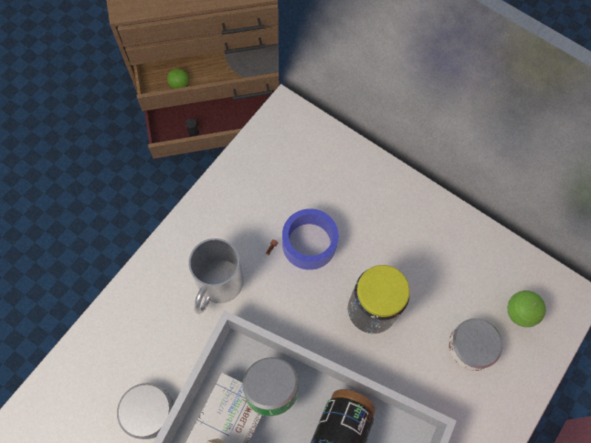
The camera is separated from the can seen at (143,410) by 98 centimeters.
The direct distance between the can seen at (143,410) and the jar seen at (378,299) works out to 41 centimeters.
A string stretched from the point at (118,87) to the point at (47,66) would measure 26 centimeters.
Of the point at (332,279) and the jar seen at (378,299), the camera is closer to the jar seen at (378,299).
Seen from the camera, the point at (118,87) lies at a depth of 219 centimeters.
